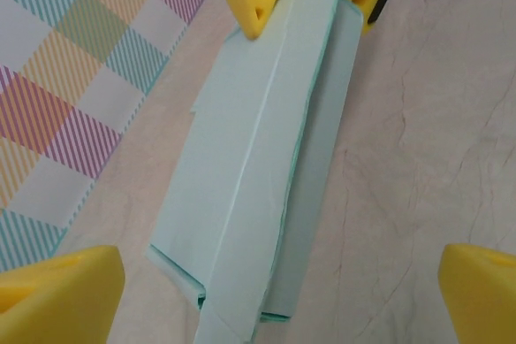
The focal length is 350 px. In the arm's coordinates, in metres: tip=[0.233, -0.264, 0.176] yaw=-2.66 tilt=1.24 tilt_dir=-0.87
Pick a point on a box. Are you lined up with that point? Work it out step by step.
Box: pixel (265, 158)
Where the gripper would land if lowered vertically: below the image
Error right in the image ≈ -0.015 m
Error up in the image ≈ 0.049 m
Image right, in the arm's axes = (cos(yaw), sin(yaw)) = (cos(-2.66), sin(-2.66)) = (-0.886, -0.463)
Image up, in the arm's axes = (-sin(yaw), cos(yaw)) = (0.463, -0.886)
Move = error right × image right + error up × image up = -0.015 × (-0.886, -0.463) + 0.049 × (0.463, -0.886) = (0.036, -0.036) m
Goal = tip + move = (0.233, -0.264) + (0.036, -0.036) = (0.269, -0.300) m
Length of the move = √(0.036² + (-0.036)²) = 0.051 m
Lined up (within 0.02 m)? 0.051 ≥ 0.02, so no
